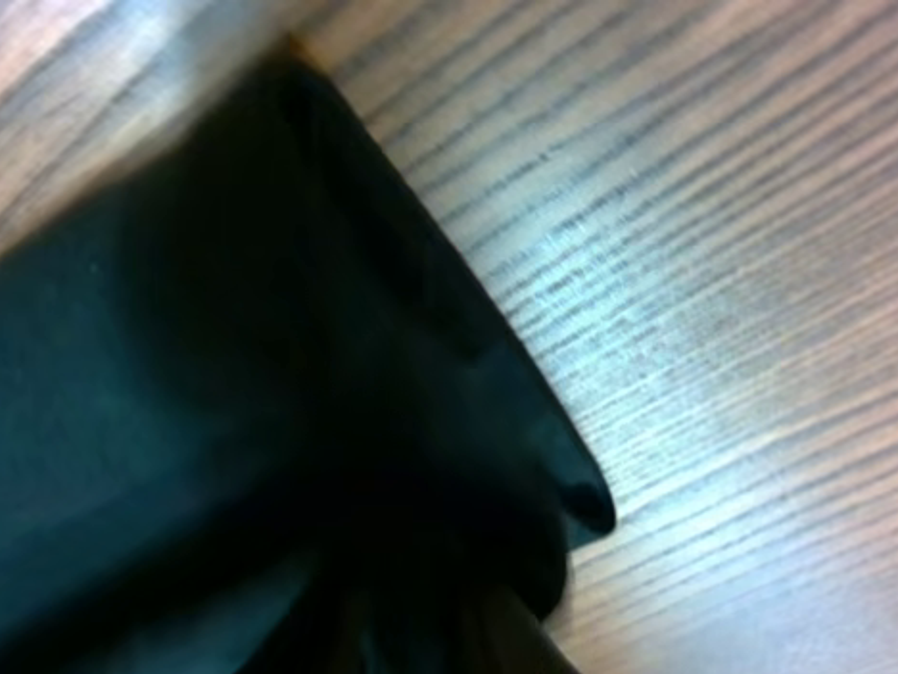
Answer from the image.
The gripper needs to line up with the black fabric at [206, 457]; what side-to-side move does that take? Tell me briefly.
Maybe 4.7 centimeters left.
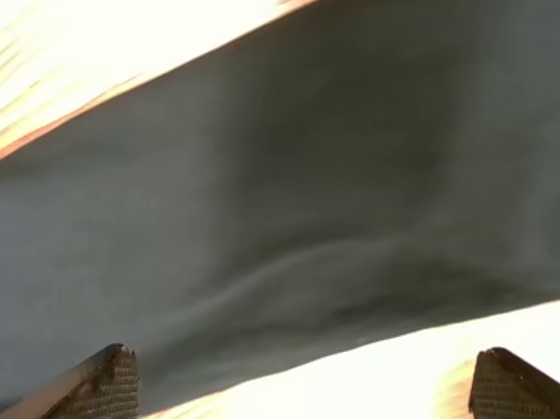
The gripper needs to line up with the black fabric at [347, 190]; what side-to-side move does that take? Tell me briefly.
Maybe 1.8 centimeters right.
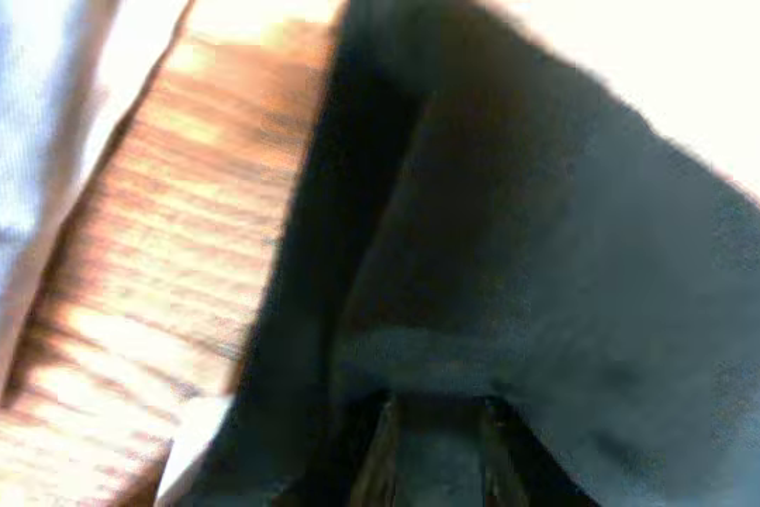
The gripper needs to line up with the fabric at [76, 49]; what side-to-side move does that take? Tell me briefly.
Maybe 6.0 centimeters left.
